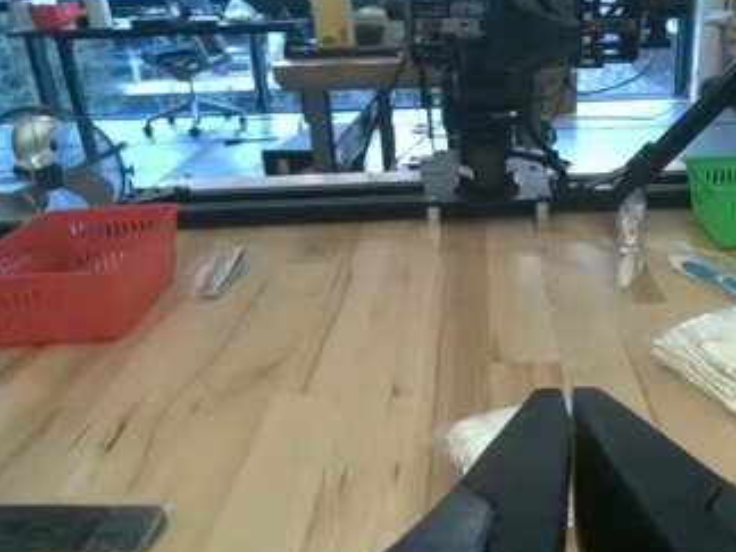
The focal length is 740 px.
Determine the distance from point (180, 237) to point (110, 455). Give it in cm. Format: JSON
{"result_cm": 37.0}
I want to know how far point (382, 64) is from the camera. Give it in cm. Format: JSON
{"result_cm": 201.0}
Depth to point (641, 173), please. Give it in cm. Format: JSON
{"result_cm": 70.2}
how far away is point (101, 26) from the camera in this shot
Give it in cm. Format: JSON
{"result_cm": 438.1}
